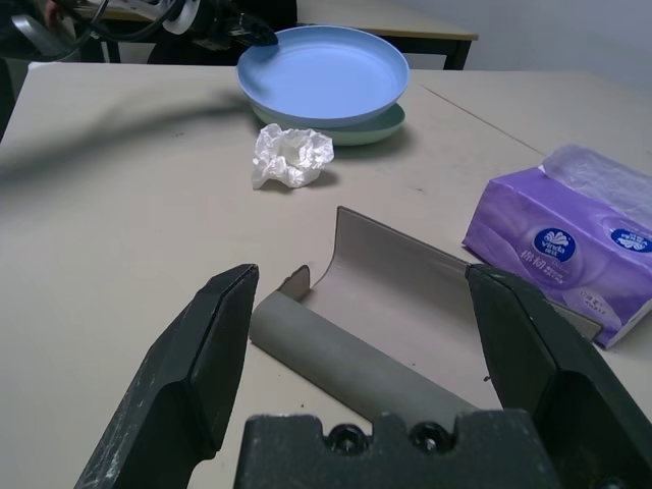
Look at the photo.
How long would a straight line from the tissue seen at (290, 157) to the pale green plate seen at (370, 131) be? Answer in millimeters.
=> About 111 millimeters
Please check if the tissue seen at (290, 157)'s width goes beyond 40 millimeters. Return a boolean.
=> True
From the camera's point of view, which is nearer: the tissue seen at (290, 157) or the light blue plate seen at (327, 76)?
=> The tissue
